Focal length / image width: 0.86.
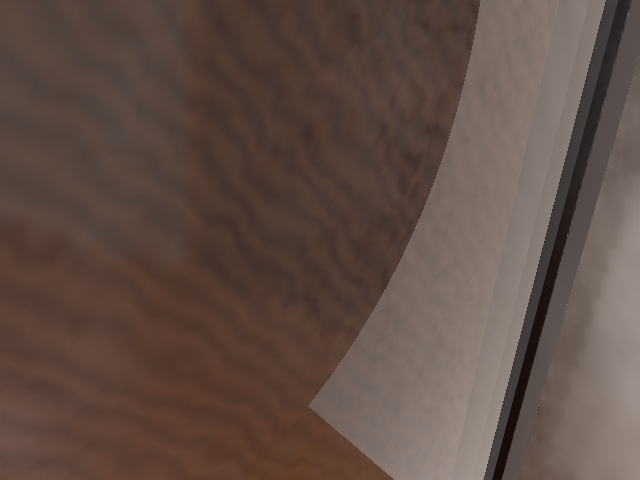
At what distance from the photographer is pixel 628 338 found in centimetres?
109.1

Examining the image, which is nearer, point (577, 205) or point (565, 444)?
point (577, 205)

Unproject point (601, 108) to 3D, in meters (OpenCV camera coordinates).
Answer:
(0.414, -0.193, 0.815)

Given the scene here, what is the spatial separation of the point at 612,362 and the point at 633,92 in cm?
53.0

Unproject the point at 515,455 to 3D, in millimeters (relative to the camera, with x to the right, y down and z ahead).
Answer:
(389, 428, 1102)

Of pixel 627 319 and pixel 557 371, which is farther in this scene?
pixel 557 371

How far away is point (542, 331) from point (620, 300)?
9.46 inches

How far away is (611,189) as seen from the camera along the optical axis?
1058 millimetres

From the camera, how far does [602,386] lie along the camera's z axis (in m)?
1.15

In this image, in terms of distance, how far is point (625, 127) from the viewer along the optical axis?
1.02 m

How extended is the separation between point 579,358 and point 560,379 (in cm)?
7.4

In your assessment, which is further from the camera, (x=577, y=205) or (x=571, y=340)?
(x=571, y=340)

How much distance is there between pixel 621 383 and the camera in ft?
3.67

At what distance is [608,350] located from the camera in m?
1.13

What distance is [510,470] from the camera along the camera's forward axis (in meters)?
1.11

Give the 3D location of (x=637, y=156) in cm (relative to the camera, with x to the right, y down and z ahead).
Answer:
(58.0, -15.2, 101.2)

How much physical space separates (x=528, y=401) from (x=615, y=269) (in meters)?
0.31

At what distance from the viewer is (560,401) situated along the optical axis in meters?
1.23

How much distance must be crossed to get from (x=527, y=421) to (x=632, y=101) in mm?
629

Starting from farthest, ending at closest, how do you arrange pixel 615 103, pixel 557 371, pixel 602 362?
pixel 557 371 → pixel 602 362 → pixel 615 103

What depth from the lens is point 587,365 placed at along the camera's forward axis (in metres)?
1.17

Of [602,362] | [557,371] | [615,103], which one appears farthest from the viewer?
[557,371]

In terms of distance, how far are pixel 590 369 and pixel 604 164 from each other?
0.49 metres
